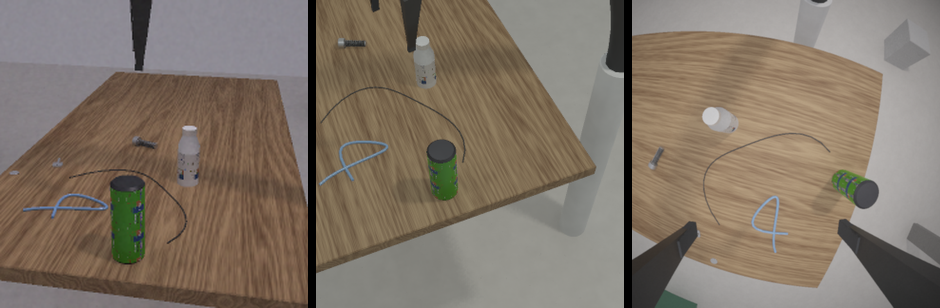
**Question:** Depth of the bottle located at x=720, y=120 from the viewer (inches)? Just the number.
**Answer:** 11.1

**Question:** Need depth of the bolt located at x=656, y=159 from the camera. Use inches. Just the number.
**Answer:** 14.5

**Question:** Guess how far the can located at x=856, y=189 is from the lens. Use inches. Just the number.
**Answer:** 11.2

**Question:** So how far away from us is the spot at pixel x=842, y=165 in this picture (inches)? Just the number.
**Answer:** 16.3

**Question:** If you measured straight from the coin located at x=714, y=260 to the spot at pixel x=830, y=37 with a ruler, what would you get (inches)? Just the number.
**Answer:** 58.6

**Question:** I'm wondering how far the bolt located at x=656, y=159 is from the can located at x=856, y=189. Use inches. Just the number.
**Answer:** 18.0

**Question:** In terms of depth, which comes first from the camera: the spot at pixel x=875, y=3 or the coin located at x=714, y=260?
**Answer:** coin located at x=714, y=260

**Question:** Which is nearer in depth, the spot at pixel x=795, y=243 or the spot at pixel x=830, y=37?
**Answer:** spot at pixel x=795, y=243

